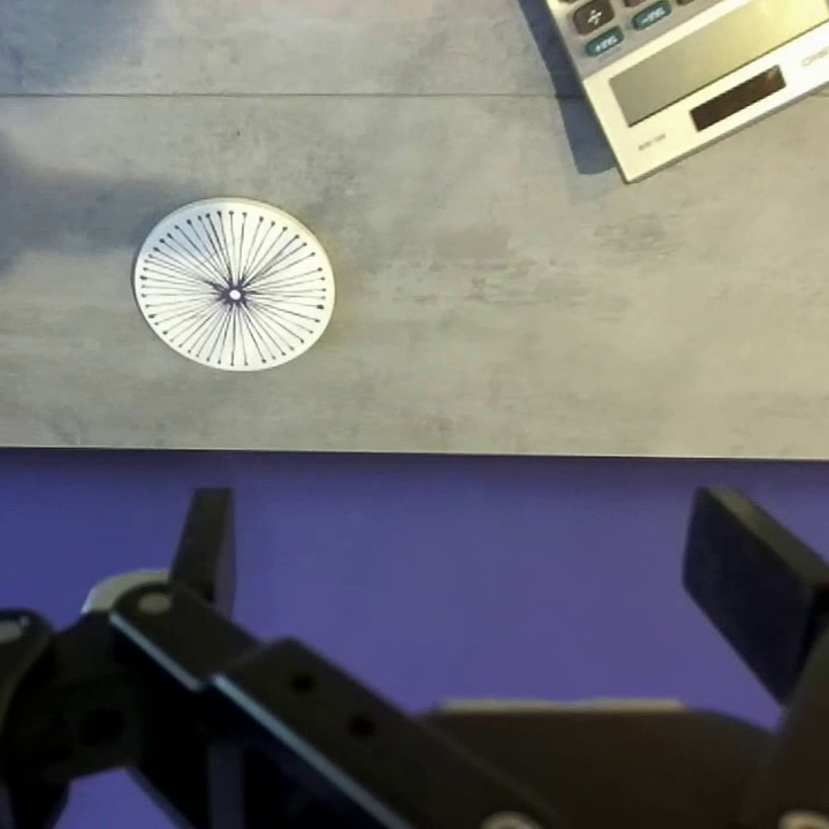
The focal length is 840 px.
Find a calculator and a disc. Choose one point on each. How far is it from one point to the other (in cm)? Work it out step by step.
Calculator: at (690, 65), depth ≈ 33.8 cm
Disc: at (234, 274), depth ≈ 43.1 cm
Gap across the image ≈ 20.2 cm
Depth gap = 43.1 − 33.8 = 9.3 cm
Straight-line distance = √(gap across the image² + depth gap²) = √(20.2² + 9.3²) = 22.2 cm
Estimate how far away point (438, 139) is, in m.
0.39
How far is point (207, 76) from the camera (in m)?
0.37
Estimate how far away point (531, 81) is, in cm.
36.5
